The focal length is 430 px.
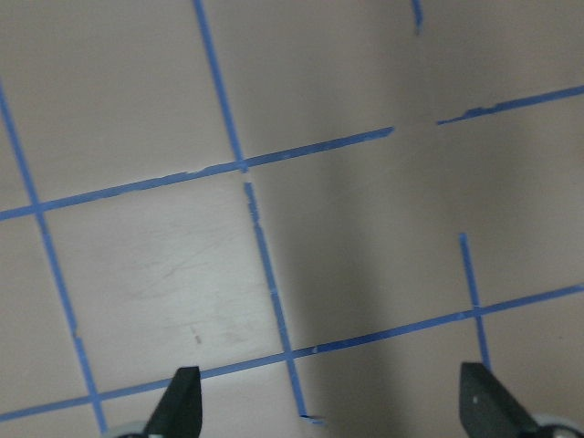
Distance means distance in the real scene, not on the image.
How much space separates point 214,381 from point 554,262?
0.446 m

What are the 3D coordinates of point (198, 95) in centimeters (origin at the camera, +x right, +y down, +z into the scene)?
(-11.0, -13.5, 46.8)

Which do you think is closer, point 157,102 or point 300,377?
point 157,102

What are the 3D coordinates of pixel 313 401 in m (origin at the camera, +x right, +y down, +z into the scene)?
(0.018, 0.230, 0.533)

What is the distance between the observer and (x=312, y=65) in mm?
473

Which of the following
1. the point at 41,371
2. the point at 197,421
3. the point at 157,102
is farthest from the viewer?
the point at 41,371

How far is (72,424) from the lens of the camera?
20.21 inches

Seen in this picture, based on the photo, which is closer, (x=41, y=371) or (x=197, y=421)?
(x=197, y=421)

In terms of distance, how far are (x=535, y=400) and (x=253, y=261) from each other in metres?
0.414

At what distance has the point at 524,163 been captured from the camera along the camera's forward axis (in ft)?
1.673

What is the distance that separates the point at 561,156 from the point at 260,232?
0.372 metres

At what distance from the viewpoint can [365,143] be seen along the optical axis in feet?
1.610

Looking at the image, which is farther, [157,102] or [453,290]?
[453,290]

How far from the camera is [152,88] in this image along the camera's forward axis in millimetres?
463

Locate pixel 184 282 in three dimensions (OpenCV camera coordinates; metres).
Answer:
(-0.133, 0.075, 0.498)

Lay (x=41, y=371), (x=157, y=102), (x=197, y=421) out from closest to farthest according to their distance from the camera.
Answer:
(x=197, y=421)
(x=157, y=102)
(x=41, y=371)

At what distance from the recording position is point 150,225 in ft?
1.592

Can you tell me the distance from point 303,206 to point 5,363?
0.392 m

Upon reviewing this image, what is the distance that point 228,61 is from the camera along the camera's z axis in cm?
46.5

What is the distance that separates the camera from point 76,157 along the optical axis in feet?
1.533

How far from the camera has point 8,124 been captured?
17.96 inches

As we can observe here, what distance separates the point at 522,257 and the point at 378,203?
197 millimetres

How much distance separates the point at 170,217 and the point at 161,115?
0.373 ft
